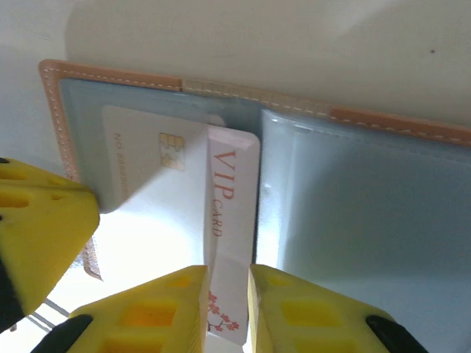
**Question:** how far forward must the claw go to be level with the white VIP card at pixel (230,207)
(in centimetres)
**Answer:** 1.3

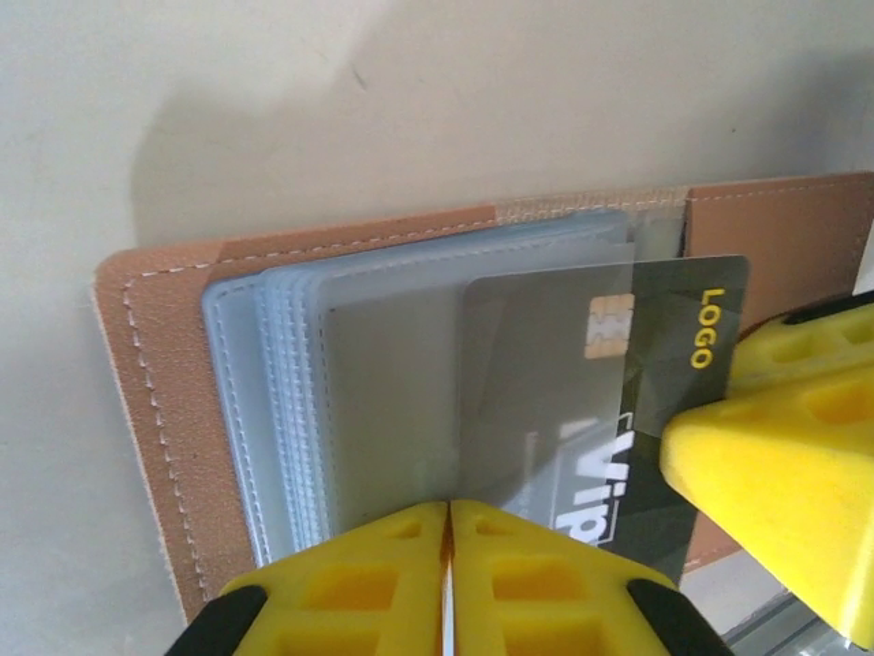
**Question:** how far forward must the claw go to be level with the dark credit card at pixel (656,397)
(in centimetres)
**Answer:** 1.7

